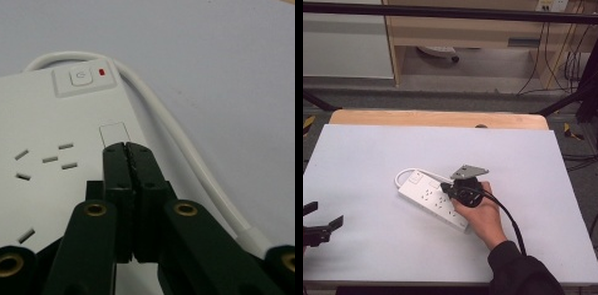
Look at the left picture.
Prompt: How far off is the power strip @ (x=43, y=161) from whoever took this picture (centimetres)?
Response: Roughly 12.9 cm.

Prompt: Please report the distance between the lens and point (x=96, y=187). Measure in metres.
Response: Roughly 0.090 m.

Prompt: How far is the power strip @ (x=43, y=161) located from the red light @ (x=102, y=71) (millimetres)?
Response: Roughly 72 mm.

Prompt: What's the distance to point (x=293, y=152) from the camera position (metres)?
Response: Roughly 0.177 m.

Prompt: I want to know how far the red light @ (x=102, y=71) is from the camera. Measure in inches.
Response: Roughly 6.7 in.

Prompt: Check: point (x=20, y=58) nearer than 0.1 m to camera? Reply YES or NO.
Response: NO.

